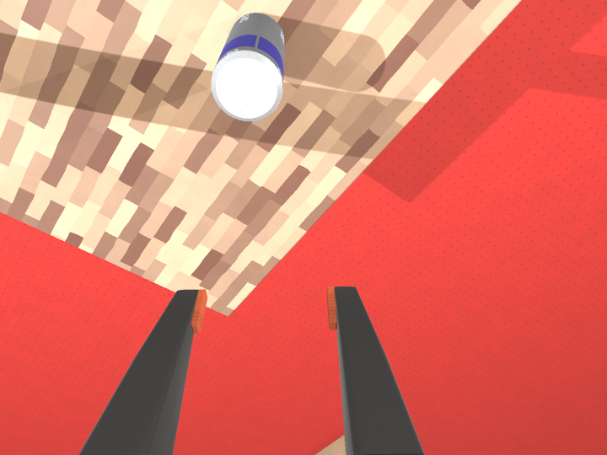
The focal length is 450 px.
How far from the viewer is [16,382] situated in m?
1.83

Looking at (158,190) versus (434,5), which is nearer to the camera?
(434,5)

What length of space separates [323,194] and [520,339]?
1518 mm

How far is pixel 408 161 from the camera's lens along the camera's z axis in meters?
1.27

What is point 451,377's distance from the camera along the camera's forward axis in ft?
6.14

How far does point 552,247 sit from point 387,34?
4.221ft

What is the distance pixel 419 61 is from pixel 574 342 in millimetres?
1719

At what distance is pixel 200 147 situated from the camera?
505mm

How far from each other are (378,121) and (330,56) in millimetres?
88

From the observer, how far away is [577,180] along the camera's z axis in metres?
1.32

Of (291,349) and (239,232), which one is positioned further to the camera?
(291,349)

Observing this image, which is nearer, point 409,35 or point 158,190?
point 409,35

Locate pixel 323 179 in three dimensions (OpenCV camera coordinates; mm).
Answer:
(23, -56, 533)

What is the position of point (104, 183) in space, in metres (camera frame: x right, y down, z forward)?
(-0.233, -0.052, 0.529)

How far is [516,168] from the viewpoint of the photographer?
1.29 meters

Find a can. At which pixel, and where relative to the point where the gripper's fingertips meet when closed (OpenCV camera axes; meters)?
[250, 68], offset (-0.026, -0.134, 0.177)

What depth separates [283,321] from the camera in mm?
1649

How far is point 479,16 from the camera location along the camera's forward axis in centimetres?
43.0
